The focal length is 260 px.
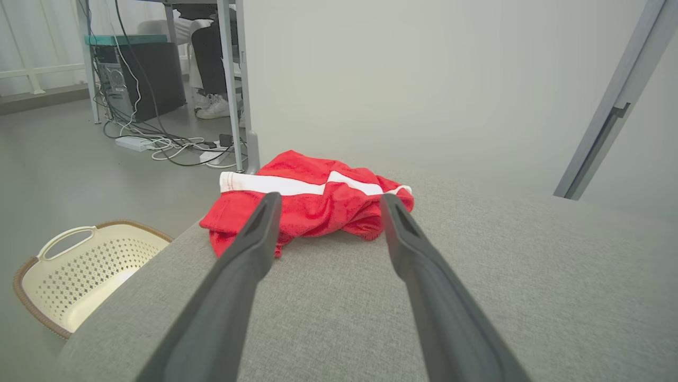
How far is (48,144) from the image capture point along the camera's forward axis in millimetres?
1412

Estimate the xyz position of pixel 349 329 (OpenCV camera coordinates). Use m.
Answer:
(0.010, 0.117, 0.206)

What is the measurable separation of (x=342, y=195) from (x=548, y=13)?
641mm

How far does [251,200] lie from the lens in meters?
0.303

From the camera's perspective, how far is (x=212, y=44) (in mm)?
1762

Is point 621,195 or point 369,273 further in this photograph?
point 621,195

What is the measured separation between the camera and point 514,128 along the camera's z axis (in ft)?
2.123

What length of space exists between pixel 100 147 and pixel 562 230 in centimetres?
194.7

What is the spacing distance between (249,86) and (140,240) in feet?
1.889

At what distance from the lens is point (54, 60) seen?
1.813m

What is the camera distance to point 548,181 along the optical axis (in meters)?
0.671

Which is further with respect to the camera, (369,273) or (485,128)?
(485,128)

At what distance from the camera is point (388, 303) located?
8.89 inches

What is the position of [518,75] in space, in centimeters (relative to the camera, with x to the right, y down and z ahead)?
(42.9, -25.6, 59.6)

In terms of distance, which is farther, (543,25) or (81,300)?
(81,300)

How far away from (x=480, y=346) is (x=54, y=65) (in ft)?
9.753

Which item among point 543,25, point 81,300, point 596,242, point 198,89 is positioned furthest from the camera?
point 198,89

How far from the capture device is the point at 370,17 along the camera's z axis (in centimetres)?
66.2

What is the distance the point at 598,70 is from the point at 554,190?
11.86 inches

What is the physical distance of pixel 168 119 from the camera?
182.4 cm

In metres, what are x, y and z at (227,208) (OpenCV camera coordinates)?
(-0.124, 0.028, 0.292)

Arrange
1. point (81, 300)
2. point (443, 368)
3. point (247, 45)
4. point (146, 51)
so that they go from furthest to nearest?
point (146, 51)
point (247, 45)
point (81, 300)
point (443, 368)

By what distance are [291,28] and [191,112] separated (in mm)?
1587
